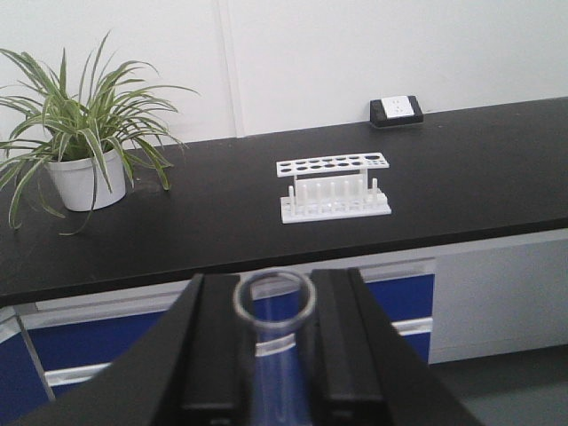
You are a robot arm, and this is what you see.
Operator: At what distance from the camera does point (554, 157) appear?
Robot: 40.4 inches
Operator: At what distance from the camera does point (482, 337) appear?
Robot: 56.5 inches
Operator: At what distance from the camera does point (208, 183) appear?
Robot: 42.4 inches
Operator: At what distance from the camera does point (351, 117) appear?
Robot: 56.1 inches
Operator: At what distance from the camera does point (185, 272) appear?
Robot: 29.6 inches
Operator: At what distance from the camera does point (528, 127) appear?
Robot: 48.4 inches
